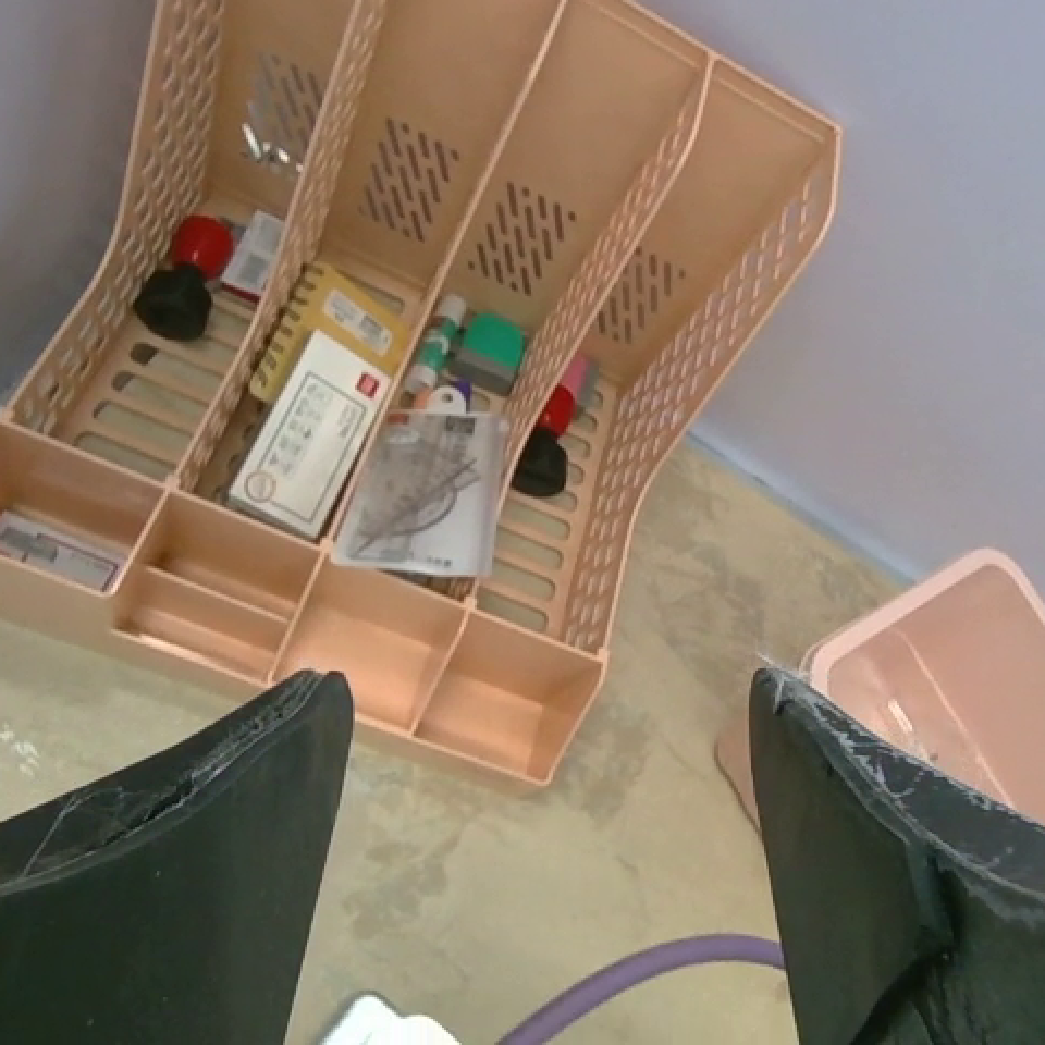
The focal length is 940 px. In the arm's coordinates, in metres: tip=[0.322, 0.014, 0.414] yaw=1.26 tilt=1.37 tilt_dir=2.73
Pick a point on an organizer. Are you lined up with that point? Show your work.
Organizer: pixel (610, 240)
Spot straight below the gripper: (238, 939)
Error right in the image ≈ 0.116 m
Error up in the image ≈ 0.350 m
Image right, in the arm's axes = (cos(yaw), sin(yaw)) = (cos(1.26), sin(1.26)) = (0.306, 0.952)
Image up, in the arm's axes = (-sin(yaw), cos(yaw)) = (-0.952, 0.306)
Move = error right × image right + error up × image up = 0.116 × (0.306, 0.952) + 0.350 × (-0.952, 0.306) = (-0.298, 0.218) m
Goal = tip + move = (0.322, 0.014) + (-0.298, 0.218) = (0.024, 0.232) m
Distance to move = √((-0.298)² + 0.218²) = 0.369 m
Lined up (within 0.02 m)? 0.369 ≥ 0.02, so no
